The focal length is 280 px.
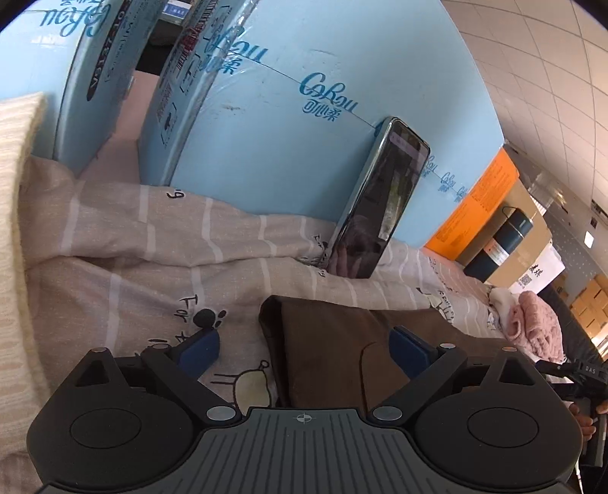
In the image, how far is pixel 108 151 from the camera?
0.751 feet

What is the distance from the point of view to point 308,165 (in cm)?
21.3

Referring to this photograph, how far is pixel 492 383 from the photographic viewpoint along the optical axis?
0.062 metres

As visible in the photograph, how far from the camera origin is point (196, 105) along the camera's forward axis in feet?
0.451

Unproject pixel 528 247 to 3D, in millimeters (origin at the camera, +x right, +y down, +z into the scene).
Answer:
(709, -43, 700)

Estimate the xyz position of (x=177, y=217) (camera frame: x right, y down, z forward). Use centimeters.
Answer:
(-7.9, -2.6, 16.0)

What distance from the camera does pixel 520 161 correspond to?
14.934 feet

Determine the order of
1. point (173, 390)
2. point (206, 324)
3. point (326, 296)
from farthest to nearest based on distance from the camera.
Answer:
1. point (326, 296)
2. point (206, 324)
3. point (173, 390)

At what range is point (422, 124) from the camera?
9.49 inches

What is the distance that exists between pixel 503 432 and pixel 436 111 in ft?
0.931

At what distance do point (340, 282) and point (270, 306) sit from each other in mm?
96

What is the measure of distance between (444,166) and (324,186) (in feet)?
0.631

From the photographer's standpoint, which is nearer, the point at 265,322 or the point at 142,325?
the point at 142,325

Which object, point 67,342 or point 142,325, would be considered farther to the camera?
point 142,325

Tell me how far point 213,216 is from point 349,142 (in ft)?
0.404

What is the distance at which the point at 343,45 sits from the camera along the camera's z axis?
0.147m

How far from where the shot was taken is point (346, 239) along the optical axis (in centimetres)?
24.8

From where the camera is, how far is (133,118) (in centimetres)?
30.9

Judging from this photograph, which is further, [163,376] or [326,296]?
[326,296]

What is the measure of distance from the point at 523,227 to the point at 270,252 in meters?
0.637

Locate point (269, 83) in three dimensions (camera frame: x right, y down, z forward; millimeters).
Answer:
(-22, -108, 147)

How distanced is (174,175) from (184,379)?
13.6cm

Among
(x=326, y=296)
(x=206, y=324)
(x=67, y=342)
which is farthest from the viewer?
(x=326, y=296)
